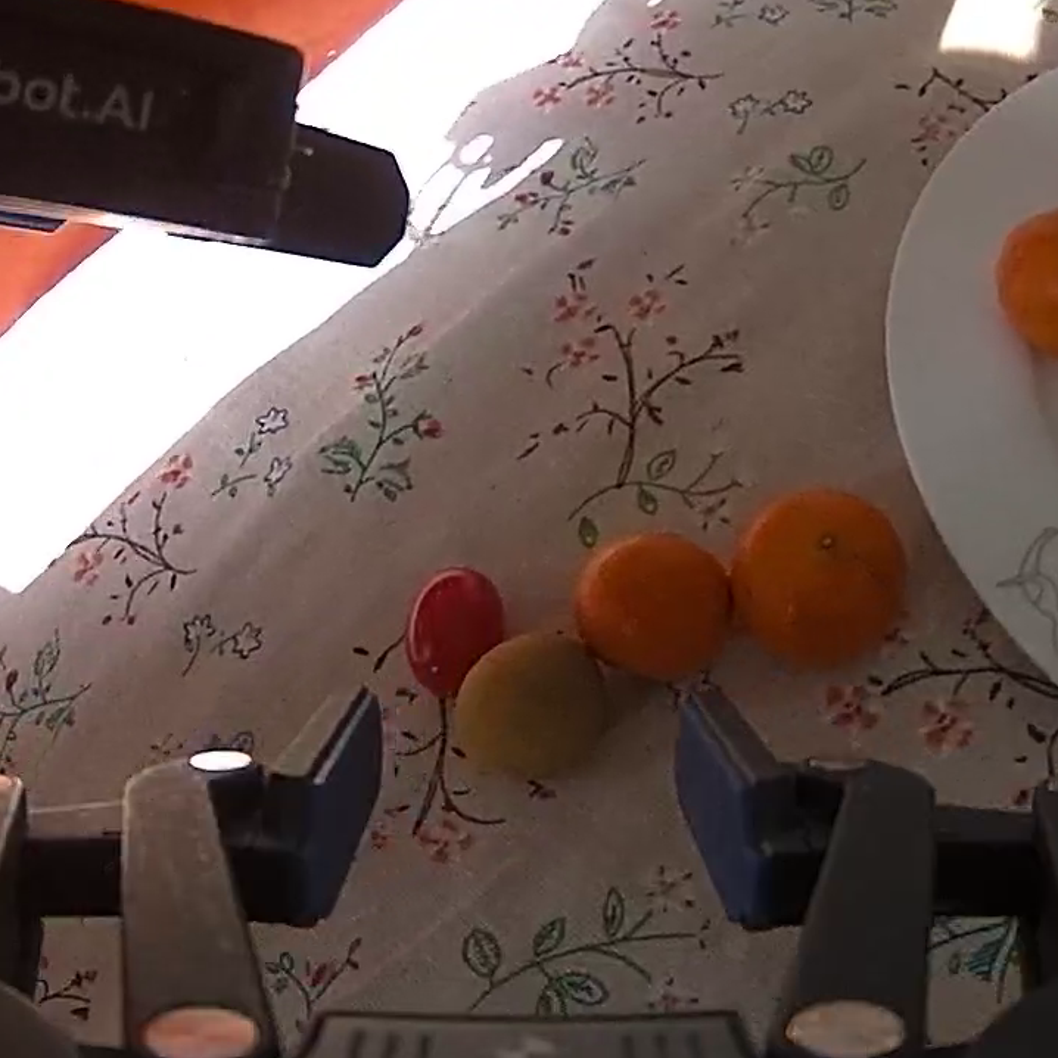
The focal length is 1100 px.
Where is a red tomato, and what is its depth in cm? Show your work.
Position in the image: (459, 612)
Opposite edges: (411, 670), (490, 581)
Apparent size = √((490 - 411)² + (670 - 581)²) = 119 px
Physical size ≈ 2.4 cm
Distance = focal length · physical size / apparent size = 1100 · 2.4 / 119 = 22.2 cm
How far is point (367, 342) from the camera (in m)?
0.291
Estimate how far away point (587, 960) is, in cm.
17.8
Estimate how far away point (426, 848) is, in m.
0.201
